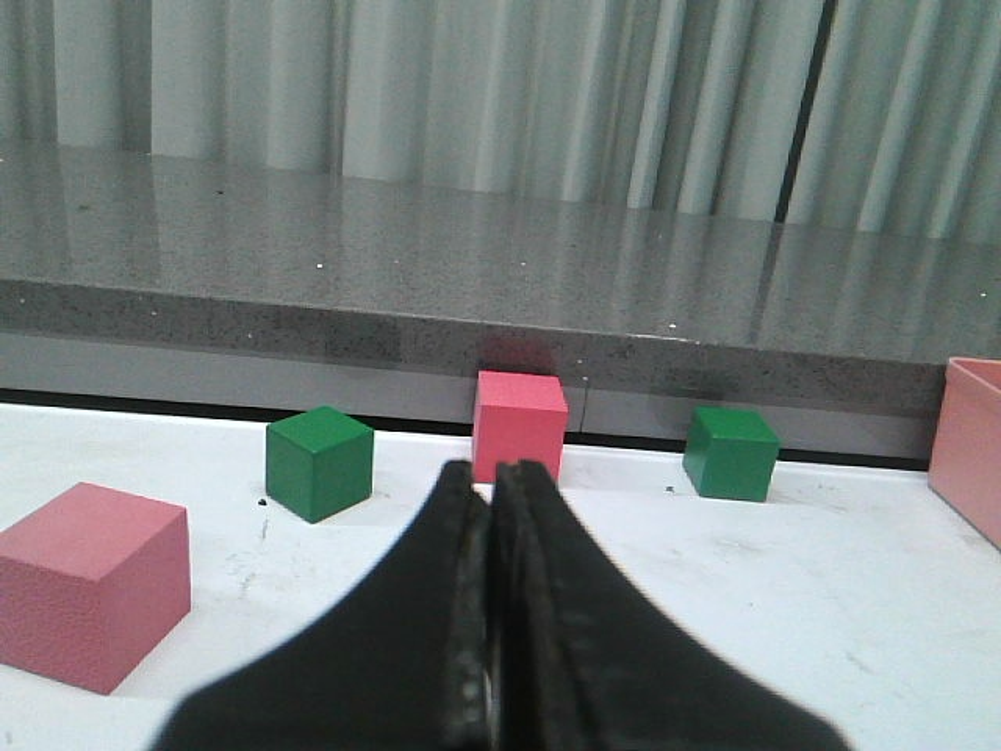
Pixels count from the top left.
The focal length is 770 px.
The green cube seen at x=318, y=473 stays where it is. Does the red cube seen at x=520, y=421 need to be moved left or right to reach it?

Left.

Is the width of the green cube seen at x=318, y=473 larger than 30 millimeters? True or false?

True.

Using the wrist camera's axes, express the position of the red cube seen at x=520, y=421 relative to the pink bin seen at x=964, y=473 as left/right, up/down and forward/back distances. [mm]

Left by 316 millimeters, up by 40 millimeters, back by 39 millimeters.

